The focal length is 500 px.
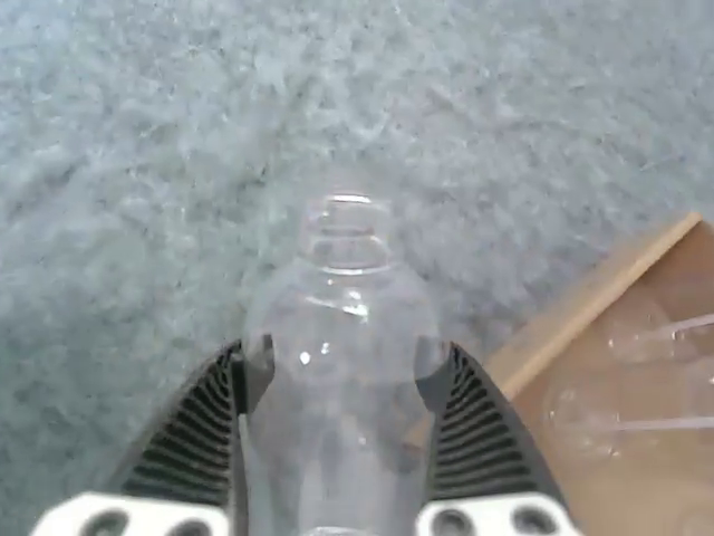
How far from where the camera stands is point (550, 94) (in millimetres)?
277

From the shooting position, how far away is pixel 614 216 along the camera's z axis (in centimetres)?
26.3

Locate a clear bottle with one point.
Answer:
(340, 334)

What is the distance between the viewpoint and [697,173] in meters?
0.28

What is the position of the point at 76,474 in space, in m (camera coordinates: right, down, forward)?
(-0.108, 0.076, 0.187)

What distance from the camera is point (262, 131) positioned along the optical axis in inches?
9.37

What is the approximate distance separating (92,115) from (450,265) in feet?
0.57

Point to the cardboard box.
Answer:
(591, 307)

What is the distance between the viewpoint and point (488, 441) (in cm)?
9.6

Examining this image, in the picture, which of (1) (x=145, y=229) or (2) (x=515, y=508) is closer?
(2) (x=515, y=508)

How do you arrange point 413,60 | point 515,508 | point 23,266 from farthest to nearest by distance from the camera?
point 413,60, point 23,266, point 515,508

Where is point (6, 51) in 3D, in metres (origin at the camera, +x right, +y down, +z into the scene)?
(-0.163, -0.098, 0.226)

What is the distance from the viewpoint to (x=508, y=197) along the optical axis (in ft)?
0.83

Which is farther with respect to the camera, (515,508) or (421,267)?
(421,267)

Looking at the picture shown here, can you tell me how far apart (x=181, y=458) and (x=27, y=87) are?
0.695 feet

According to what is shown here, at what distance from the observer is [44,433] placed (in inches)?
7.45

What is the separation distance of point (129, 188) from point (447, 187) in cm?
14.6

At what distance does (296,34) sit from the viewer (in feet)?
0.84

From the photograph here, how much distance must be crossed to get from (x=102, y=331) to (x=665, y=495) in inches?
10.05
